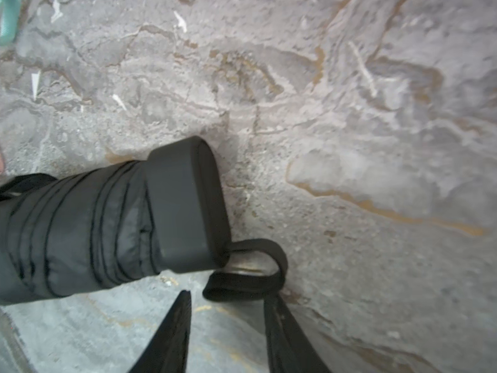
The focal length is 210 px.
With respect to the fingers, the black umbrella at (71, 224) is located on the left.
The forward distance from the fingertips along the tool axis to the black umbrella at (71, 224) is 17 mm.
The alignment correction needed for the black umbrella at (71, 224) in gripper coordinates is 75 mm left and 27 mm up.
